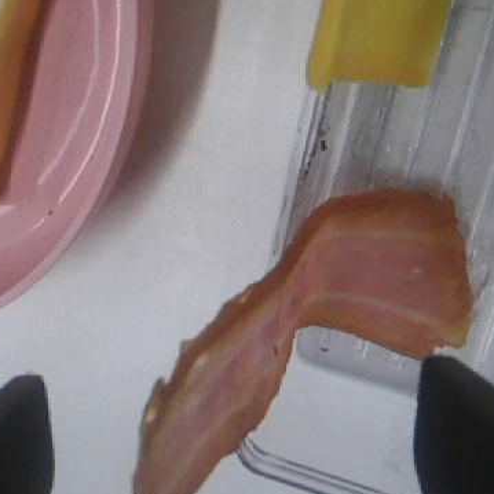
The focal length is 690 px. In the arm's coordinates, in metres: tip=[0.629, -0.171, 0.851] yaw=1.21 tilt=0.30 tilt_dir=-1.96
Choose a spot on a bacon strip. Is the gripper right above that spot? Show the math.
Bacon strip: pixel (374, 267)
Spot straight below the gripper: (254, 346)
Error right in the image ≈ 0.021 m
Error up in the image ≈ -0.003 m
Image right, in the arm's axes = (cos(yaw), sin(yaw)) = (cos(1.21), sin(1.21)) = (0.353, 0.936)
Image up, in the arm's axes = (-sin(yaw), cos(yaw)) = (-0.936, 0.353)
Move = error right × image right + error up × image up = 0.021 × (0.353, 0.936) + (-0.003) × (-0.936, 0.353) = (0.010, 0.019) m
Goal = tip + move = (0.629, -0.171) + (0.010, 0.019) = (0.639, -0.152) m
Length of the move = √(0.010² + 0.019²) = 0.021 m
Lined up (within 0.02 m)? 0.021 ≥ 0.02, so no
